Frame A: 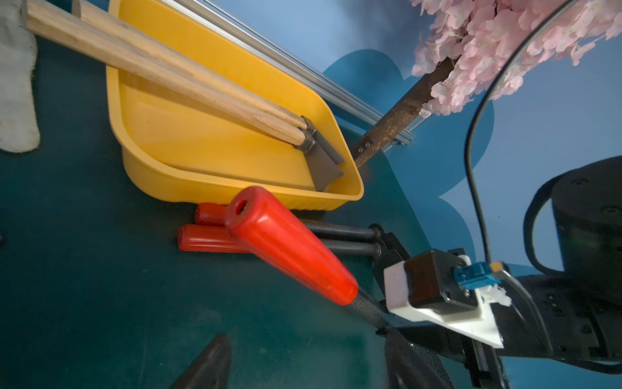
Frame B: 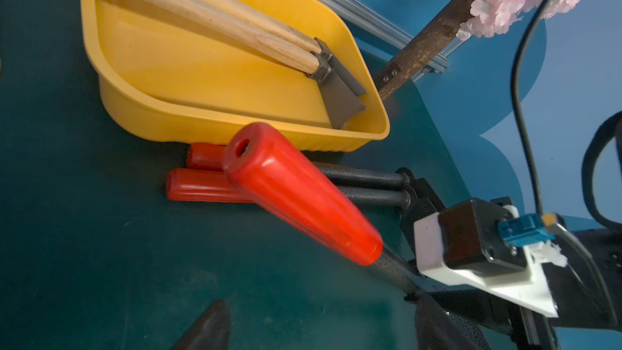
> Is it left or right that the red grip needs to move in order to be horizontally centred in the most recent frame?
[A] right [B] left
[A] right
